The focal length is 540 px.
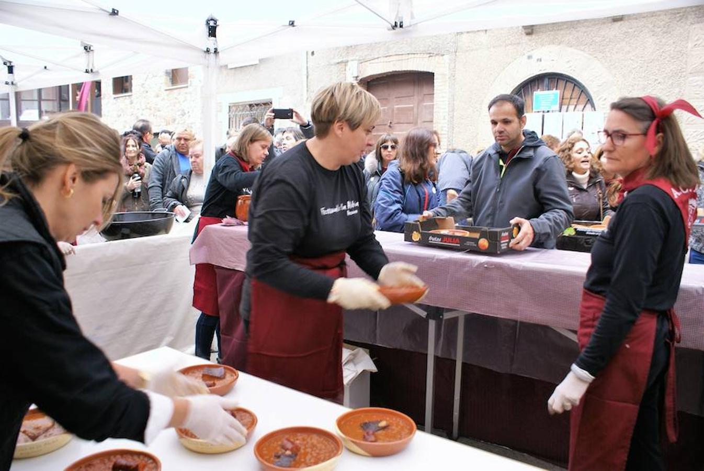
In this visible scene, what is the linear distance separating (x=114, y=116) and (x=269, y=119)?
10.8 metres

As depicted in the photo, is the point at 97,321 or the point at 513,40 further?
the point at 513,40

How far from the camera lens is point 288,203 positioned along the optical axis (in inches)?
65.7

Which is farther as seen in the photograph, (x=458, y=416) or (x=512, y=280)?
(x=458, y=416)

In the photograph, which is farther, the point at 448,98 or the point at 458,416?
the point at 448,98

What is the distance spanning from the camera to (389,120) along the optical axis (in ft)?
29.8

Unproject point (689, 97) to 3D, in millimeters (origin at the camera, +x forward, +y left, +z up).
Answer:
(6223, -3867, 1579)

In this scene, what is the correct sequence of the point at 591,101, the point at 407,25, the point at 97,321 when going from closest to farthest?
the point at 97,321 → the point at 407,25 → the point at 591,101

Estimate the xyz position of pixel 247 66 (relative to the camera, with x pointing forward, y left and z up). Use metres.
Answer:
(10.96, 2.12, 3.41)

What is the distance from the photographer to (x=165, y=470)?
3.95ft

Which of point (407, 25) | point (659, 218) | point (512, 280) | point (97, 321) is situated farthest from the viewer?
point (407, 25)

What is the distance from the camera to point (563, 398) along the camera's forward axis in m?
1.70

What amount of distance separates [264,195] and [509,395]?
1742mm

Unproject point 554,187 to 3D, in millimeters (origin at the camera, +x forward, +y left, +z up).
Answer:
(2688, -1000, 237)

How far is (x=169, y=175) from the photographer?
15.5ft

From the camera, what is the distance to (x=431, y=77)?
8.55m

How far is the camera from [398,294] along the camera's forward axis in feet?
5.37

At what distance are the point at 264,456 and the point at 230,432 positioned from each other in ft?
0.37

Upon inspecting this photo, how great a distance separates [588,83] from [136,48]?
5357 millimetres

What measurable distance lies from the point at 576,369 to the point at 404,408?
153 centimetres

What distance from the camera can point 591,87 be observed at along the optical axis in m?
6.83

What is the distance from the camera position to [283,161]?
174cm

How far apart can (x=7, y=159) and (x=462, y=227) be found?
206 centimetres
